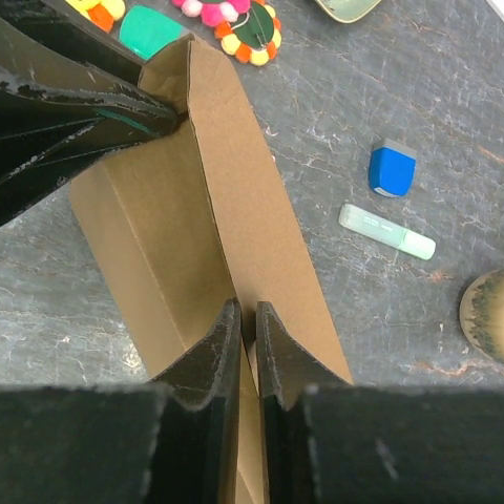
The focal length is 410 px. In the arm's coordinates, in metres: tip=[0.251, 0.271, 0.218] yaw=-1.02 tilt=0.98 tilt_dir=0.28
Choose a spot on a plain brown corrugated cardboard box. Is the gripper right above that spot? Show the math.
Plain brown corrugated cardboard box: pixel (189, 225)
Going straight down, the gripper lands at: (159, 294)
Offset right in the picture ≈ -0.019 m, after correcting for the viewing angle (in raw pixels, the point is right of the landing spot)
Offset up in the picture ≈ 0.033 m
Picture right, in the arm's axes = (cos(yaw), sin(yaw)) = (cos(-1.02), sin(-1.02)) = (0.523, -0.852)
Picture up, in the arm's axes = (-sin(yaw), cos(yaw)) = (0.852, 0.523)
Move = offset right × picture right + offset up × picture up = -0.019 × (0.523, -0.852) + 0.033 × (0.852, 0.523) = (0.018, 0.033) m
Goal = tip + move = (0.251, 0.271) + (0.018, 0.033) = (0.269, 0.304) m
Length of the move = √(0.018² + 0.033²) = 0.038 m
Lined up (within 0.02 m)? 0.038 ≥ 0.02, so no
